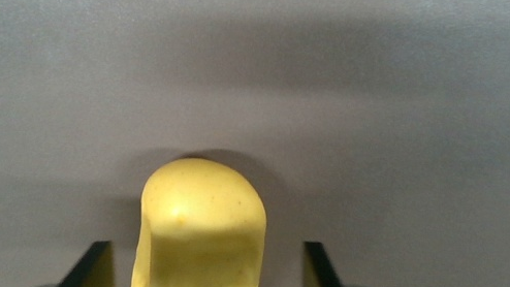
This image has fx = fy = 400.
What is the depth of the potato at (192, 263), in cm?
16.5
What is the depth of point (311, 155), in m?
0.179
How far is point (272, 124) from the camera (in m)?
0.175
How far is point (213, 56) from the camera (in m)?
0.167
